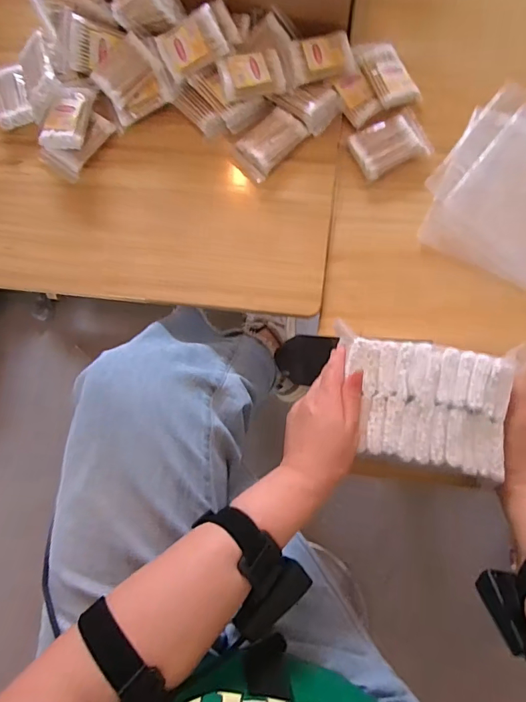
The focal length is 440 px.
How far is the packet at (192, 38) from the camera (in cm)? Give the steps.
Edges: (162, 61), (219, 27)
Physical size: about 7.7 cm
Size in the image = sqrt((219 - 162)^2 + (61 - 27)^2) = 66 px
Depth = focal length * physical size / size in the image = 440 * 7.7 / 66 = 51.3 cm
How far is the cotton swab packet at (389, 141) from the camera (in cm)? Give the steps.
Edges: (354, 160), (422, 128)
Physical size: about 9.0 cm
Size in the image = sqrt((422 - 354)^2 + (160 - 128)^2) = 75 px
Depth = focal length * physical size / size in the image = 440 * 9.0 / 75 = 52.8 cm
